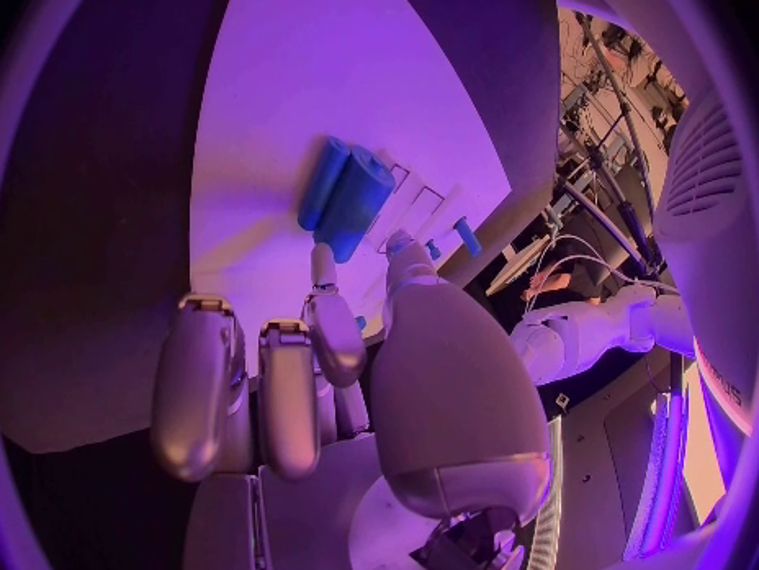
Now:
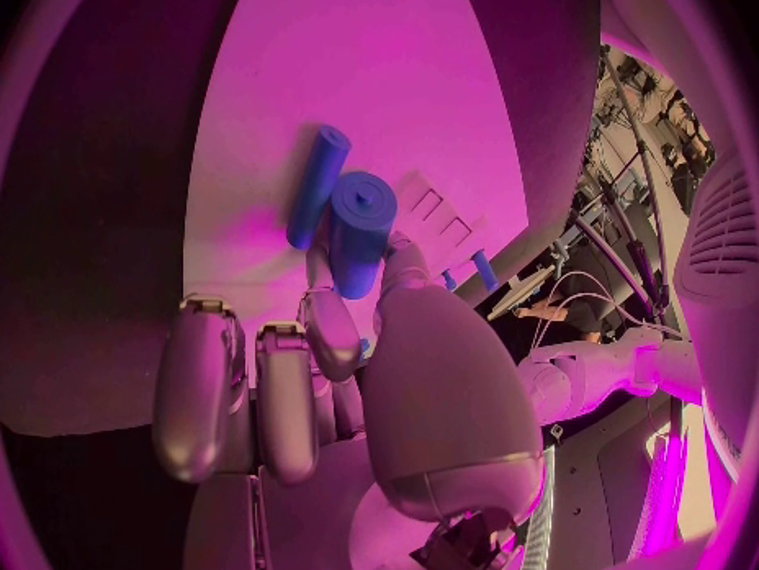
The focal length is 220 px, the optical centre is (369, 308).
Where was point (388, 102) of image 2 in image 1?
[353, 97]
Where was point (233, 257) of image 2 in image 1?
[233, 244]
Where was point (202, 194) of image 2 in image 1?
[205, 192]
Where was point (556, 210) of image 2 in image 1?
[540, 176]
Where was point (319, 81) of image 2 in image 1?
[293, 89]
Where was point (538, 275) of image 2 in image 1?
[534, 246]
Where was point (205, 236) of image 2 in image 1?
[208, 228]
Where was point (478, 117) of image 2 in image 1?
[439, 96]
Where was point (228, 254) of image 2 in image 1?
[228, 242]
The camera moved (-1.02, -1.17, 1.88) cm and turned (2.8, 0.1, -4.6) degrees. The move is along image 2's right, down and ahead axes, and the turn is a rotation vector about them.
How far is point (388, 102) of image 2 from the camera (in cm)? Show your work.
Match in image 1: (353, 97)
Lens distortion: too large to triangulate
Depth by eye ≈ 8.2 cm
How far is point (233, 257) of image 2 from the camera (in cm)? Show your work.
Match in image 1: (233, 244)
Lens distortion: too large to triangulate
Depth by eye ≈ 11.0 cm
